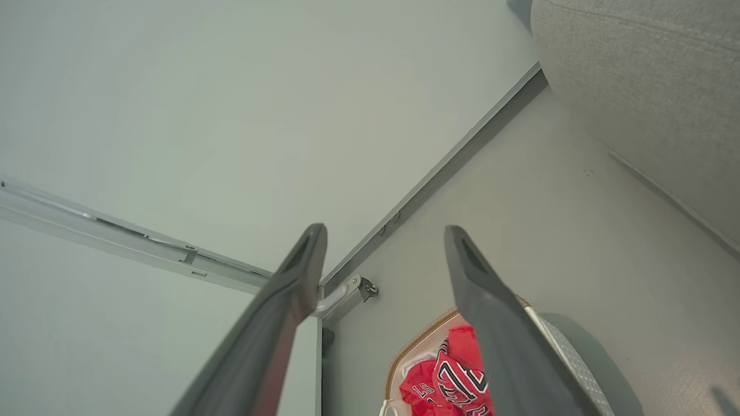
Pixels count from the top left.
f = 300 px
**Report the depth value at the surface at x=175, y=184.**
753 mm

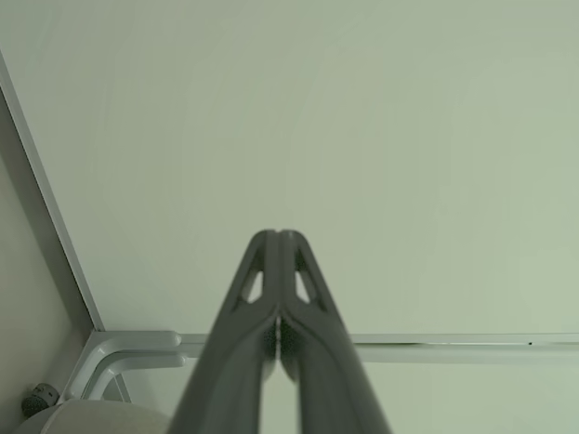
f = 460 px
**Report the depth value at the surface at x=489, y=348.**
869 mm

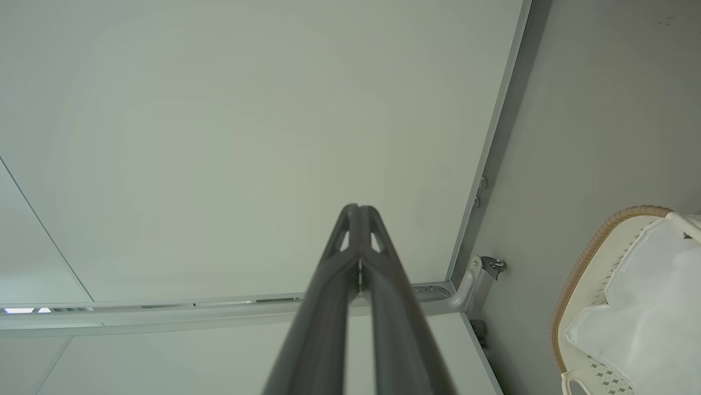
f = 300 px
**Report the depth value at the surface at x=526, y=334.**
760 mm

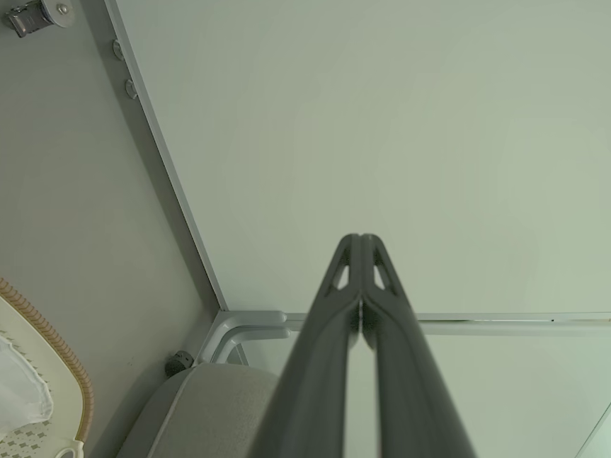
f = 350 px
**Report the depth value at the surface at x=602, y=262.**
662 mm

